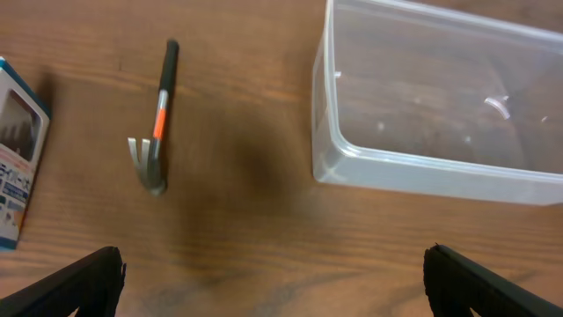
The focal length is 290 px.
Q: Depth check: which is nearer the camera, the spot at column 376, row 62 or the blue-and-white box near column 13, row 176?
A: The blue-and-white box near column 13, row 176.
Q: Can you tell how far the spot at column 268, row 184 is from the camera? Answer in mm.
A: 292 mm.
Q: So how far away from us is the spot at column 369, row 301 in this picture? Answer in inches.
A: 10.3 in.
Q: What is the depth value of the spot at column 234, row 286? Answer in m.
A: 0.248 m.
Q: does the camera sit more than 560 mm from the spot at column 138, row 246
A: Nope.
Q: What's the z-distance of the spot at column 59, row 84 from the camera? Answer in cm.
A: 29.7 cm.
